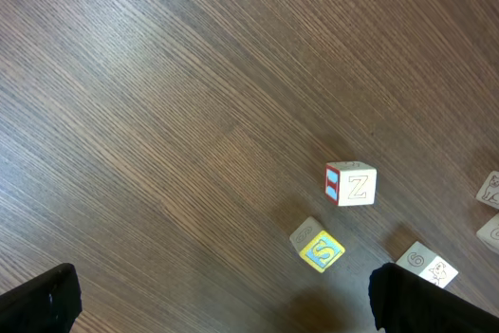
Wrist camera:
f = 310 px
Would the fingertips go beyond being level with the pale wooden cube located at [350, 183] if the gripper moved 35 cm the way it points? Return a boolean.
True
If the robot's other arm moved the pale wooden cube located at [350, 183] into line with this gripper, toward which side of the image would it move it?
Left
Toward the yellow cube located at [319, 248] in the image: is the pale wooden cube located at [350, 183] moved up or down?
Down
